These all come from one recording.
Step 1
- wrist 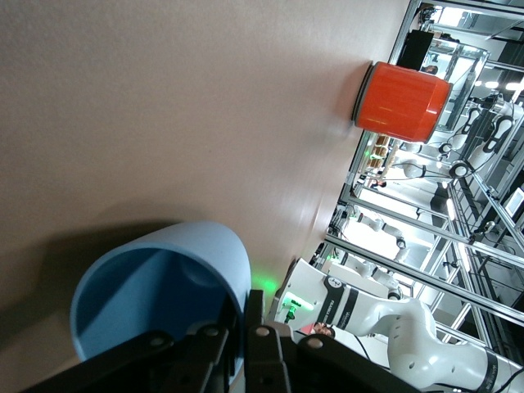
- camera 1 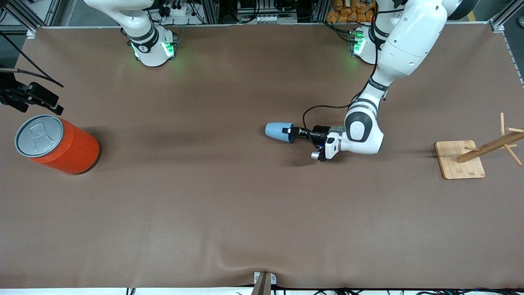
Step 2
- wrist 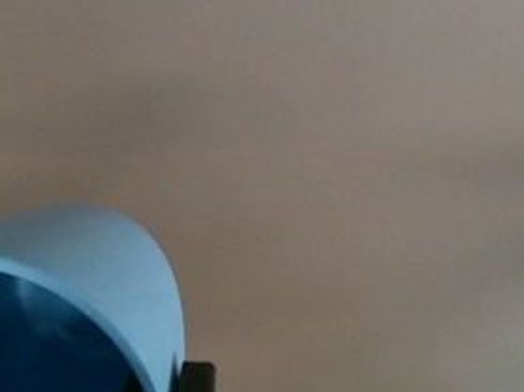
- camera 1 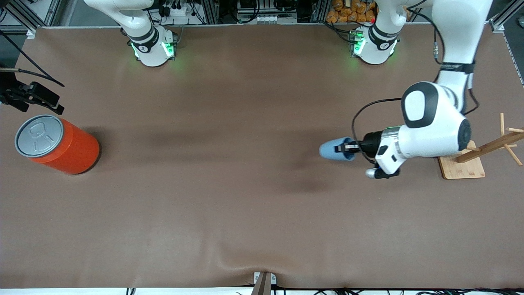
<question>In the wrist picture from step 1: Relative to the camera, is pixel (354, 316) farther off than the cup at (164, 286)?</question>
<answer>yes</answer>
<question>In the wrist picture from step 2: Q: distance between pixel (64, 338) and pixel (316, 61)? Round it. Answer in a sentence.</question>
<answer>A straight line from pixel (64, 338) to pixel (316, 61) would be 0.25 m long.</answer>
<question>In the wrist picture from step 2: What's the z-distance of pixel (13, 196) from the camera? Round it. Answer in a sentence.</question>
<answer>The estimated depth of pixel (13, 196) from the camera is 0.36 m.</answer>
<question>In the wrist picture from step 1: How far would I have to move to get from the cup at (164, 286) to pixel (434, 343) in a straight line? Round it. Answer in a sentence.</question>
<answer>Measured in 3D, the distance from the cup at (164, 286) to pixel (434, 343) is 0.72 m.</answer>
